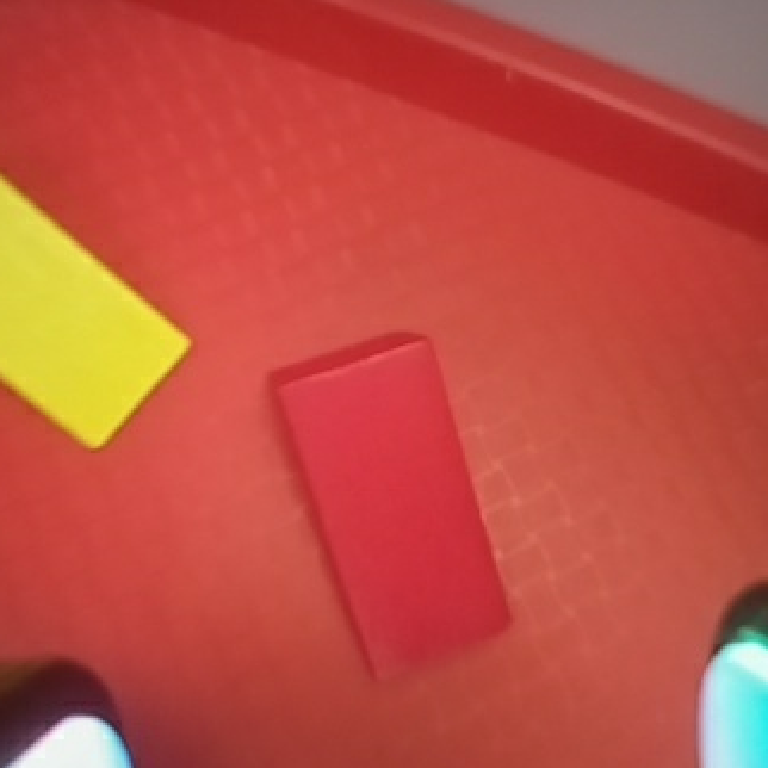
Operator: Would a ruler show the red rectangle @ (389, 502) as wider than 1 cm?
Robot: yep
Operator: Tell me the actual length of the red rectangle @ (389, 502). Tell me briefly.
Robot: Best guess, 5.9 cm.
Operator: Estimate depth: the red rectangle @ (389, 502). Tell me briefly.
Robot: Maybe 14.3 cm.
